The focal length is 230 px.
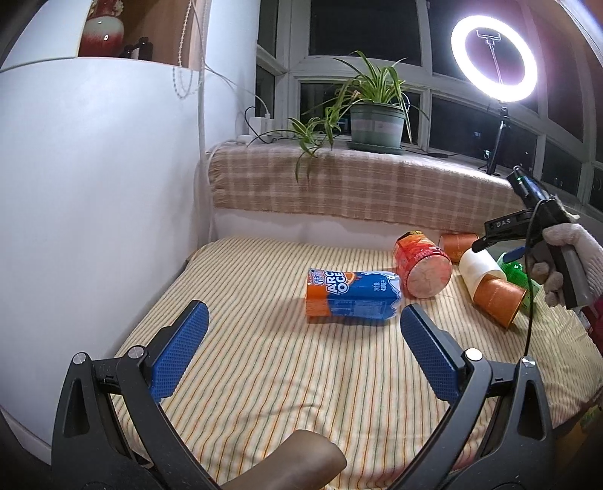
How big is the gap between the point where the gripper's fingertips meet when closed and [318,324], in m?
0.18

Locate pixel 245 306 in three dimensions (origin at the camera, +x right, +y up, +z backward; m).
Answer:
(-0.083, -0.097, -0.321)

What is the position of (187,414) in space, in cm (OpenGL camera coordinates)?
(-11.5, -17.5, -16.2)

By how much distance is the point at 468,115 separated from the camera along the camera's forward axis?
0.88 metres

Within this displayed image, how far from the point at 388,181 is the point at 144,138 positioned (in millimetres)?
453

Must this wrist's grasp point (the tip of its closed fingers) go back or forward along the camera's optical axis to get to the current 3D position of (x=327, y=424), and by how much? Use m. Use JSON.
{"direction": "forward", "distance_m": 0.039}

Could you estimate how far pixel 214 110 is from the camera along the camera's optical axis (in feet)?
1.54

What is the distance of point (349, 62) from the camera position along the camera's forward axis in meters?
0.89

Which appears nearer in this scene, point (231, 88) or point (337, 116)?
point (337, 116)

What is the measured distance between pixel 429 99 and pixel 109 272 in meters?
1.36

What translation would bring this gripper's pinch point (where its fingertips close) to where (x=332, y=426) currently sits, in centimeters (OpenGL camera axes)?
(2.9, -14.3, -3.7)

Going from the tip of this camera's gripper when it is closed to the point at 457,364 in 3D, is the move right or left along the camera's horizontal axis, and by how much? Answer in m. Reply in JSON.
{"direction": "right", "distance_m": 0.054}

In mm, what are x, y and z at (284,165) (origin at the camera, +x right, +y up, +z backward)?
(-35, 148, -447)

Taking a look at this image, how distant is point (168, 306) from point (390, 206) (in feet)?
1.45

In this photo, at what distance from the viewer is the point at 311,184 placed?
1.491 ft

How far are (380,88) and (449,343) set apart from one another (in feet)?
1.78

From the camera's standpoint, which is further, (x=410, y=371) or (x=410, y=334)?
(x=410, y=371)

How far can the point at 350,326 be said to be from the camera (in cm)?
29.1

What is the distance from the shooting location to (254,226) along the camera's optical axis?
525 mm

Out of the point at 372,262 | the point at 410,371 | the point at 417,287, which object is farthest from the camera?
the point at 372,262

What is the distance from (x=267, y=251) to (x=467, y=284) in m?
0.39

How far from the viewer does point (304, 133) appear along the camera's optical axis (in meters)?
0.39

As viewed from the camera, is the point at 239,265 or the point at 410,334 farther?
the point at 239,265

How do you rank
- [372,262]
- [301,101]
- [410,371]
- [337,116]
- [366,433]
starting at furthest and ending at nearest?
[301,101]
[372,262]
[337,116]
[410,371]
[366,433]

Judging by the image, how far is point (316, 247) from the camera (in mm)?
489

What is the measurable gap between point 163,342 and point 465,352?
0.371 ft

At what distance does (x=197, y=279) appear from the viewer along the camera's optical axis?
14.72 inches
